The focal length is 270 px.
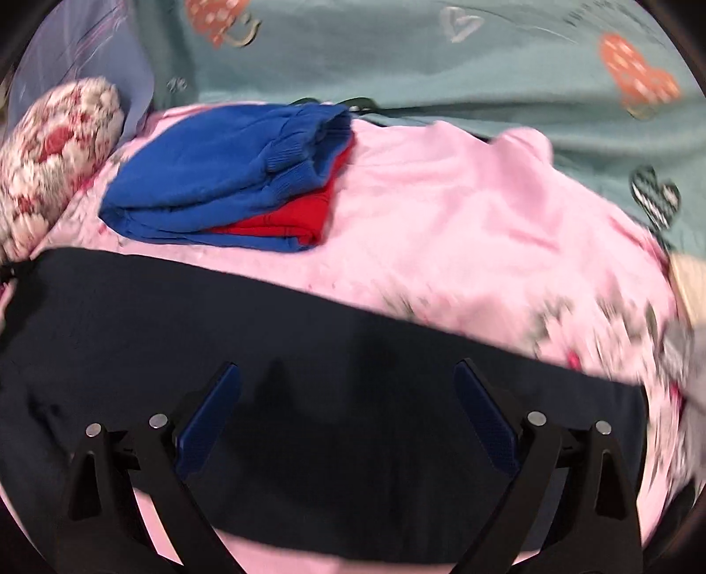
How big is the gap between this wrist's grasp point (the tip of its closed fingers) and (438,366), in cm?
5.2

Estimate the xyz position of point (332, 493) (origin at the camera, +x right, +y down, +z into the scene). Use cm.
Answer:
(-0.9, 10.1, 10.6)

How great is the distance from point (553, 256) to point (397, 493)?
0.646ft

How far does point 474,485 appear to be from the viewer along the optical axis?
0.106 metres

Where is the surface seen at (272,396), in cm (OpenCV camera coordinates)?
(-4.1, 5.8, 13.3)

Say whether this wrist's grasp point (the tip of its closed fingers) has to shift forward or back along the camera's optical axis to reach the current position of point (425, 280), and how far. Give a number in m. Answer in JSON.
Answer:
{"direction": "forward", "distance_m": 0.041}

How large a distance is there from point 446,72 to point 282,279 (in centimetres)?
29.3

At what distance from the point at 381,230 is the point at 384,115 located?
0.651ft

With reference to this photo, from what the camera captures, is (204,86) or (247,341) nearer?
(247,341)

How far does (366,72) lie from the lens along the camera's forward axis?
25.7 centimetres

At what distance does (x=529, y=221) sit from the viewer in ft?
0.579

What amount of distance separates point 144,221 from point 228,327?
0.117m

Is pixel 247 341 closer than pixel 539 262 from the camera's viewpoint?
Yes

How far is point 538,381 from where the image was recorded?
0.135 meters

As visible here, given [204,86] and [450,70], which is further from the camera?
[204,86]

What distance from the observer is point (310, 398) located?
13.3cm

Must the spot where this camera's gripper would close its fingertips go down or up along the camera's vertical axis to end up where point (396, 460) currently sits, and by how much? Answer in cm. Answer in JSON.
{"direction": "down", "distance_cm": 5.1}

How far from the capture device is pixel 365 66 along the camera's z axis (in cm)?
25.2

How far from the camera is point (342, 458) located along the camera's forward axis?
0.385 feet

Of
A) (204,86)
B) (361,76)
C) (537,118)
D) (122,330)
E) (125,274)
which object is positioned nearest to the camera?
(122,330)

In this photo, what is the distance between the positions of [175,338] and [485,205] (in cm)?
23.8

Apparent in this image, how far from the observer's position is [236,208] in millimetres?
160

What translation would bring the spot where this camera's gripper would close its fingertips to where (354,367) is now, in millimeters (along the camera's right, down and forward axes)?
(1, 7, 15)

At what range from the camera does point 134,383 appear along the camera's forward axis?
0.124 m

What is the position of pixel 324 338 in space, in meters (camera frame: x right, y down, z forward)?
(-0.014, 0.029, 0.151)

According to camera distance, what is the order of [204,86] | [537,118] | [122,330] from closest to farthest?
[122,330] < [537,118] < [204,86]

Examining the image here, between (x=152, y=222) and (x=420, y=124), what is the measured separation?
11.55 inches
